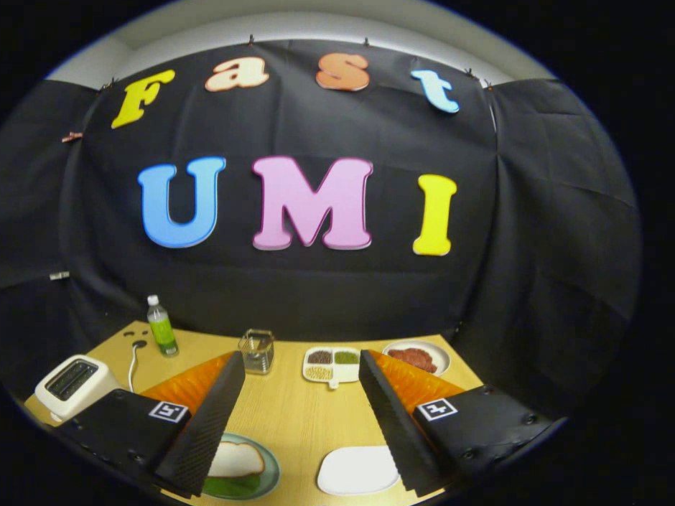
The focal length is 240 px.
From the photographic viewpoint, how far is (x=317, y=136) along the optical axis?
65.2 cm

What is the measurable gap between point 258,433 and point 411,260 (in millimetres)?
713

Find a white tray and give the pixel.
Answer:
[353,470]

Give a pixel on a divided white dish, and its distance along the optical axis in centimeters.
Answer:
(331, 364), 54.8 centimeters

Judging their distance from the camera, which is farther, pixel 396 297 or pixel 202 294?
pixel 396 297

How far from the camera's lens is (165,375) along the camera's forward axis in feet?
1.326

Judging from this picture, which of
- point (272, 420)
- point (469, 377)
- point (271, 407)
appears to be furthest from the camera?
point (469, 377)

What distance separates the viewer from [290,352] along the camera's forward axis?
63.0 centimetres

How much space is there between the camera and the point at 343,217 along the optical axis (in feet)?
2.308

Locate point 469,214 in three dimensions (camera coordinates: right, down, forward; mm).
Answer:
(511, -172, 796)

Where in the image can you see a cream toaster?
(73, 385)

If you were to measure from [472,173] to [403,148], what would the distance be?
0.323 metres

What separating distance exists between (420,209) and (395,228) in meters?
0.122

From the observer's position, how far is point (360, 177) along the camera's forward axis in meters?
0.691

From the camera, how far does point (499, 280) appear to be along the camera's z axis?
808mm

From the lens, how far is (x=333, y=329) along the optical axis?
76.2 centimetres

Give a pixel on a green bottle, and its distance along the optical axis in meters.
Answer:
(161,326), 0.471 meters

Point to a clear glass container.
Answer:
(257, 350)

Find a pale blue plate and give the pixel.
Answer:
[269,476]

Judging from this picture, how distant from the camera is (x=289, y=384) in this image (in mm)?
478

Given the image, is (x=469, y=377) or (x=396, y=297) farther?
(x=396, y=297)

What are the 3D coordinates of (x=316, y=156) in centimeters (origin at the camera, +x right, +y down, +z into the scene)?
(-5.6, -33.7, 66.2)

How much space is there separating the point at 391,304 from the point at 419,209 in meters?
0.380
